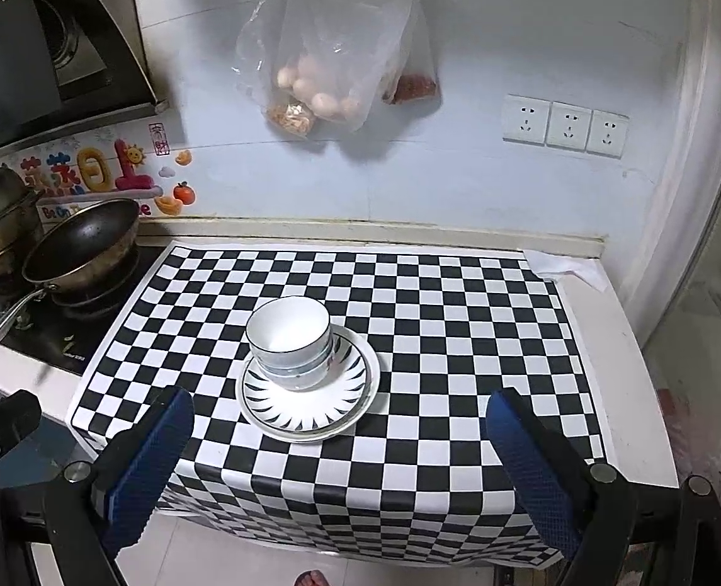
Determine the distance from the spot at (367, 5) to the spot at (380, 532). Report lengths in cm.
about 80.2 centimeters
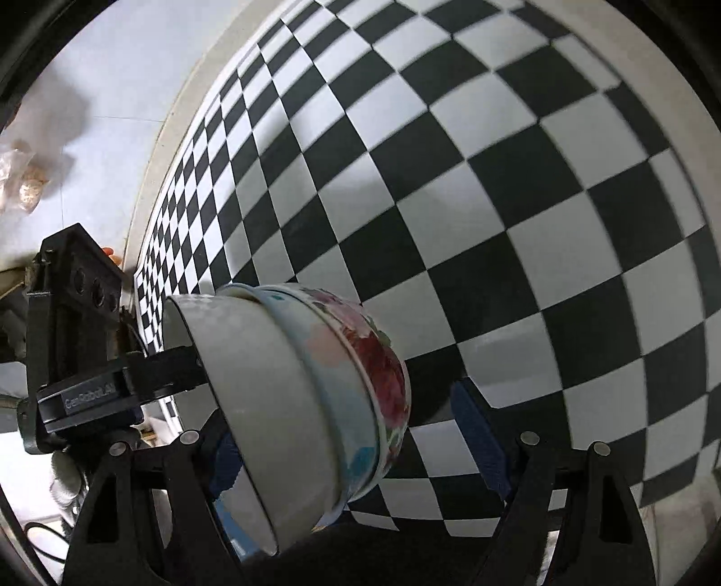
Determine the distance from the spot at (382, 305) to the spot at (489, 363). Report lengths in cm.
about 6.4 centimeters
